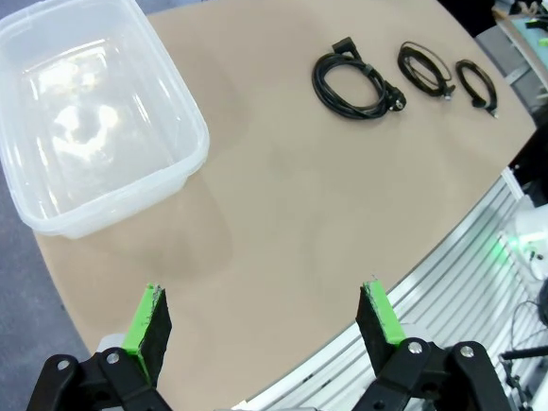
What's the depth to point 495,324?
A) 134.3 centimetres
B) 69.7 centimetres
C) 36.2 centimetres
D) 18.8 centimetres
B)
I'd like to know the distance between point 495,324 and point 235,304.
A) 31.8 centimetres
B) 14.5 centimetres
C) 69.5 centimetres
C)
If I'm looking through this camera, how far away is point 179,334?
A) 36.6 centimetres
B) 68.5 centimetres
A)
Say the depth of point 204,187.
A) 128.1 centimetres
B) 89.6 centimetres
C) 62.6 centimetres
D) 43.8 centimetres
D)
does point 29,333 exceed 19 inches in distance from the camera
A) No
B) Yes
B)
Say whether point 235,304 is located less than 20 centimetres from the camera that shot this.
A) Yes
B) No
B)
